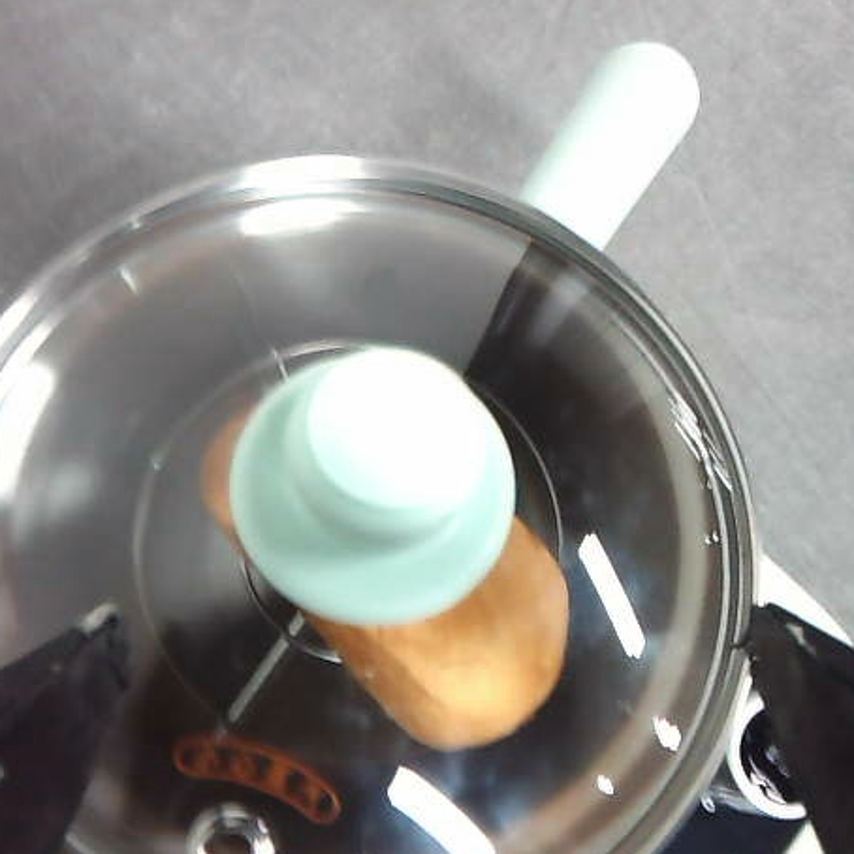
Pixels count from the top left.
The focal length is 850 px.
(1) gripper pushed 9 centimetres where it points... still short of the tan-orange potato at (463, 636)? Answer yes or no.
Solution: No
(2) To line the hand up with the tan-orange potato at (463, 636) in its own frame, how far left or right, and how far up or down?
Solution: 0.4 centimetres right, 2.7 centimetres down
